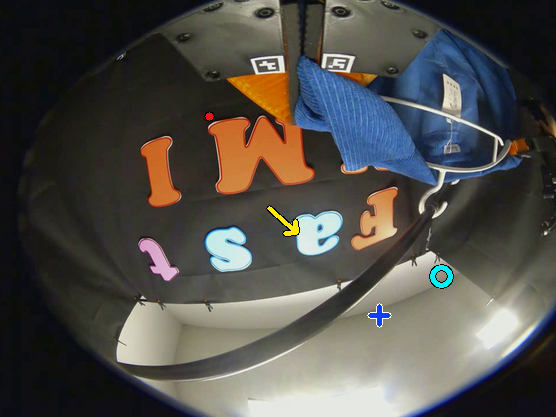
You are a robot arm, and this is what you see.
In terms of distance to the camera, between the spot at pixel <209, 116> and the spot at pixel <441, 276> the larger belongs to the spot at pixel <441, 276>.
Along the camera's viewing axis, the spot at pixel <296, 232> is 79 cm out.
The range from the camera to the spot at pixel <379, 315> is 186 cm.
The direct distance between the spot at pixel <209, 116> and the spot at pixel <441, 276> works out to 359 cm.
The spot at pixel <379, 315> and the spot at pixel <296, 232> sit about 227 cm from each other.
